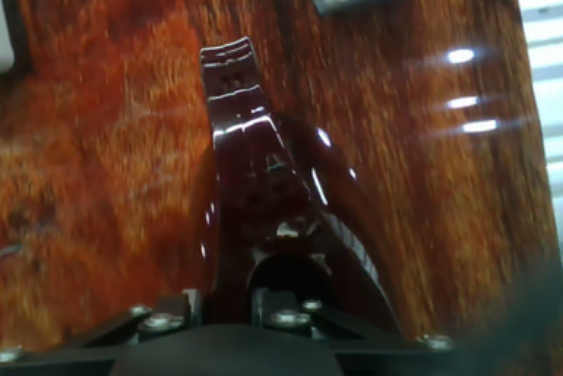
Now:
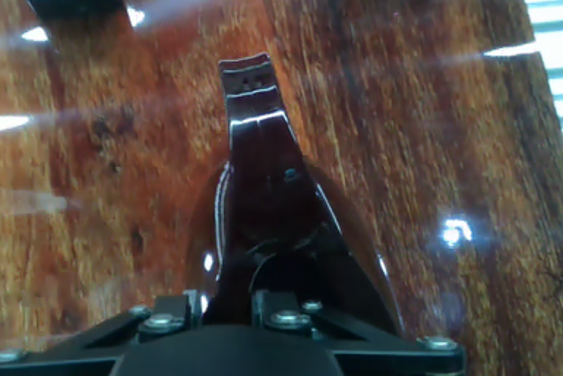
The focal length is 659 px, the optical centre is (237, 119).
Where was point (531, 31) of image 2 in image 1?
[529, 81]
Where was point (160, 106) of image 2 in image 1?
[86, 190]
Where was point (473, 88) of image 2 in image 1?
[451, 155]
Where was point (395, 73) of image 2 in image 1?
[361, 141]
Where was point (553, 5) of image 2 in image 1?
[558, 42]
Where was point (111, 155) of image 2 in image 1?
[33, 252]
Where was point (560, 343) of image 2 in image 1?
out of view
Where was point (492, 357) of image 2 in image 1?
out of view
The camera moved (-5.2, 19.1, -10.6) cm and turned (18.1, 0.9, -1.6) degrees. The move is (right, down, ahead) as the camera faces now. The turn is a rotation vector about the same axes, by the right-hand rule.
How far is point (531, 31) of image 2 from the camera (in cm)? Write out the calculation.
In image 1: (529, 81)
Lens distortion: small
With the camera's turn undone = (529, 81) rotated by (-18.1, -0.9, 1.6) degrees = (524, 301)
Shift in y = 301 - 31 = 270 px
Pixels from centre = 301 - 119 = 182 px
Depth = (focal length * move down - pixels from centre * move ahead) / shift = (659 * 19.1 - 182 * (-10.6)) / 270 = (12586.9 - (-1929.2)) / 270 = 14516.1 / 270 = 53.8 cm
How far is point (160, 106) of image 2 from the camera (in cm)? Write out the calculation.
In image 1: (86, 190)
Lens distortion: small
With the camera's turn undone = (86, 190) rotated by (-18.1, -0.9, 1.6) degrees = (56, 412)
Shift in y = 412 - 106 = 306 px
Pixels from centre = 412 - 119 = 293 px
Depth = (focal length * move down - pixels from centre * move ahead) / shift = (659 * 19.1 - 293 * (-10.6)) / 306 = (12586.9 - (-3105.8)) / 306 = 15692.7 / 306 = 51.3 cm
